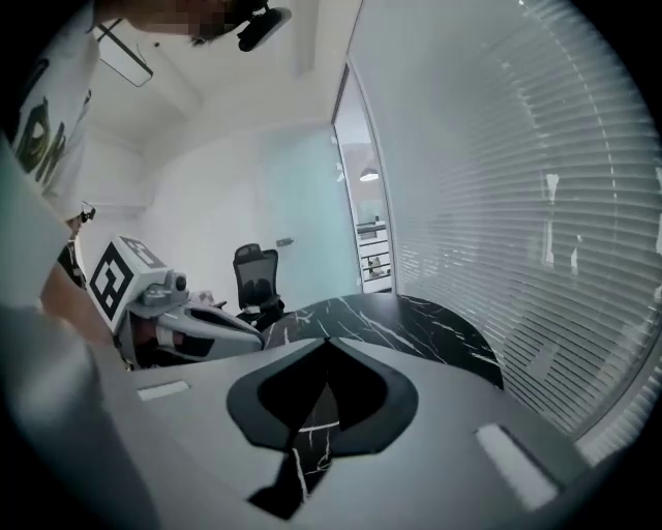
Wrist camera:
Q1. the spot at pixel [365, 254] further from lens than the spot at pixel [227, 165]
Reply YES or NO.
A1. YES

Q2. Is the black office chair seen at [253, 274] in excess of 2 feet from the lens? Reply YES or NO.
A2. YES

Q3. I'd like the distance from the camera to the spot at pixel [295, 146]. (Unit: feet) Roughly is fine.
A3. 5 feet

